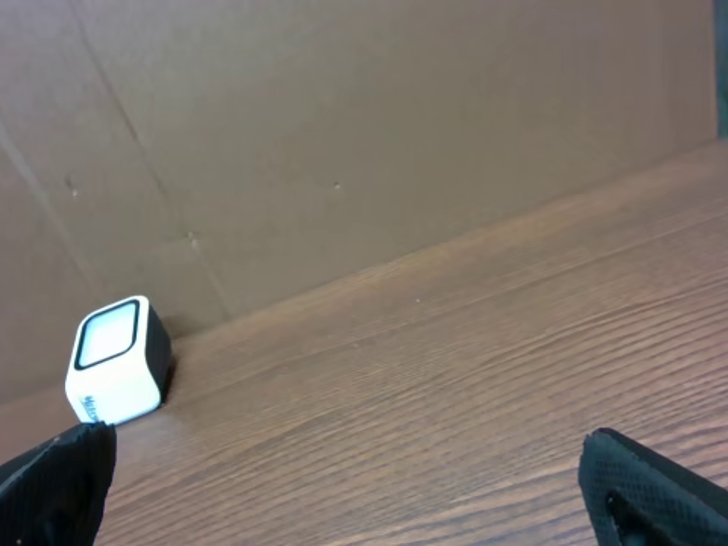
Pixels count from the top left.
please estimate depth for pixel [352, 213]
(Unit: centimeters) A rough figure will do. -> 63 cm.
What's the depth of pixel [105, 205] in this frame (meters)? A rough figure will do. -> 0.59 m.
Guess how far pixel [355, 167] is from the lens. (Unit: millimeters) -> 607 mm.
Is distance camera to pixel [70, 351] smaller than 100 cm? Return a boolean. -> True
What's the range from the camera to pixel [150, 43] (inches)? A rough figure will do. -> 21 in.
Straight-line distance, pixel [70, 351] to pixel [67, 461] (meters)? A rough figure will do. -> 0.68 m.
